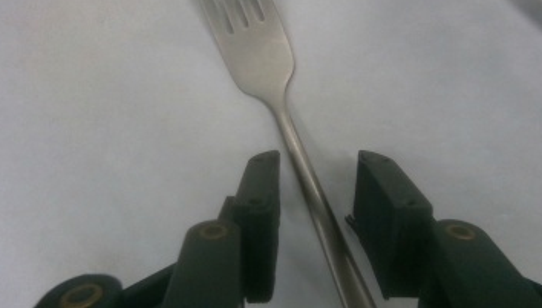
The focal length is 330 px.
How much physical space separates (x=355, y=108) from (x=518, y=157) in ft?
0.19

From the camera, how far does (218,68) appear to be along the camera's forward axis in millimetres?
123

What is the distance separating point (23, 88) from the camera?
0.13 meters

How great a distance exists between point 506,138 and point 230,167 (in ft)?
0.31

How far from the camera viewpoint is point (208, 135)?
0.403ft

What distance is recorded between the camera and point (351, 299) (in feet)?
0.37

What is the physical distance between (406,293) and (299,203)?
0.05 metres

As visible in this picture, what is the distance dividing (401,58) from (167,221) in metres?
0.10

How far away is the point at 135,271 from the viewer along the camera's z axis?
0.13 meters

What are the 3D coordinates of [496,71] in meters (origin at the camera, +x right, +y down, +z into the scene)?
(0.077, -0.028, 0.109)

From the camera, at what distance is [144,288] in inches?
2.56

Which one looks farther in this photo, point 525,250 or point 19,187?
point 19,187

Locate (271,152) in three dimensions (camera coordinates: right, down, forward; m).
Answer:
(0.000, -0.001, 0.117)

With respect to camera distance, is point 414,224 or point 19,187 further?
point 19,187

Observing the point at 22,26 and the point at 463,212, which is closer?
the point at 463,212

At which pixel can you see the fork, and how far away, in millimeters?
(271, 69), 120 millimeters

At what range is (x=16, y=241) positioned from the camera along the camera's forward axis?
13.3 centimetres

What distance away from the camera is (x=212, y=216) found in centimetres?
12.2
